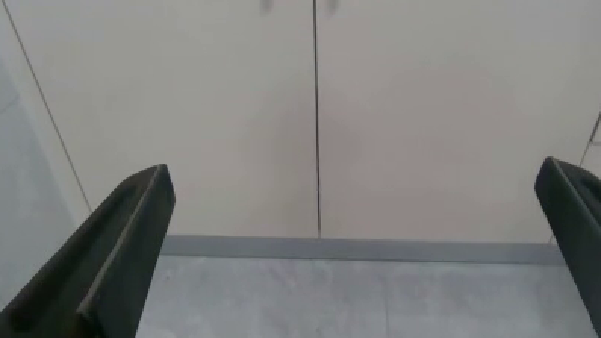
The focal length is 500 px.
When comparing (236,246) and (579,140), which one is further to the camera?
(236,246)

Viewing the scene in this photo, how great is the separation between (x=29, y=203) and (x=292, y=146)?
1.421ft

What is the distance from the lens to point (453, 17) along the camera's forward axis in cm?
63.8

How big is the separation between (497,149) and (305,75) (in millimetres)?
322

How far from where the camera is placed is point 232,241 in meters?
1.026

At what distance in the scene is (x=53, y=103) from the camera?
0.778 metres

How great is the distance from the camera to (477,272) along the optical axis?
985mm

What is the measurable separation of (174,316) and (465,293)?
573 millimetres

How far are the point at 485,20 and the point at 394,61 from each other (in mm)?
127

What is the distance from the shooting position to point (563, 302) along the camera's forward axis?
898 mm

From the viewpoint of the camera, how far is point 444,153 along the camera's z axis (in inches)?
30.44

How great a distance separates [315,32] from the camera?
26.31 inches

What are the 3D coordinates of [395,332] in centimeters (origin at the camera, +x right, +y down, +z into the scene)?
(17.5, 30.1, 87.9)

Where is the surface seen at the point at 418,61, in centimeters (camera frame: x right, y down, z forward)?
(16.3, -14.8, 68.1)

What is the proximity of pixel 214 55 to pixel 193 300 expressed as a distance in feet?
1.685

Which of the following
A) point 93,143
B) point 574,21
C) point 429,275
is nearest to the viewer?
point 574,21

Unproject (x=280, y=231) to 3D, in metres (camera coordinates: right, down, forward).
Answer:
(-0.038, 0.117, 0.917)

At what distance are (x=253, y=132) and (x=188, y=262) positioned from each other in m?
0.421

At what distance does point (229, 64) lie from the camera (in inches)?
27.97

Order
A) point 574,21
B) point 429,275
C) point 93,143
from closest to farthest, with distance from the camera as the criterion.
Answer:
point 574,21 → point 93,143 → point 429,275

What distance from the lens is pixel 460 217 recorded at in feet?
2.810

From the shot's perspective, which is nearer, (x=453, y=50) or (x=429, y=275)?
(x=453, y=50)

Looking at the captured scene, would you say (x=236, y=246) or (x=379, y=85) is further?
(x=236, y=246)
